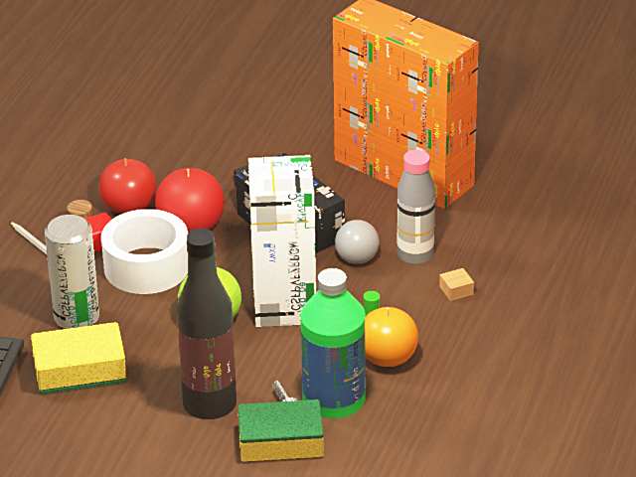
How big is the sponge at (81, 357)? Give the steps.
Real size ≈ 9.9 cm
Endpoints: (35, 364), (124, 352)
Size in pixels = √((124 - 35)² + (364 - 352)²) = 90 px
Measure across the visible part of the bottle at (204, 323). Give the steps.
Real size ≈ 5.9 cm
Endpoints: (178, 325), (233, 322)
Size in pixels = √((233 - 178)² + (325 - 322)²) = 55 px
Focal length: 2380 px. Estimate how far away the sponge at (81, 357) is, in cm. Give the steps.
Depth = focal length · real size / size in pixels = 2380 · 9.9 / 90 = 261.8 cm
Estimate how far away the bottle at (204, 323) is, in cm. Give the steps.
Depth = focal length · real size / size in pixels = 2380 · 5.9 / 55 = 255.3 cm
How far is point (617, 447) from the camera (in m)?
2.572
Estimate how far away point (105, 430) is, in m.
2.606
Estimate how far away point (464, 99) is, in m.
2.850
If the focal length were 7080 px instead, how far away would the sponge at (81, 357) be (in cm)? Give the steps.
Depth = focal length · real size / size in pixels = 7080 · 9.9 / 90 = 778.8 cm
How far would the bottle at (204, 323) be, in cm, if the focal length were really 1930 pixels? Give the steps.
Depth = focal length · real size / size in pixels = 1930 · 5.9 / 55 = 207.0 cm
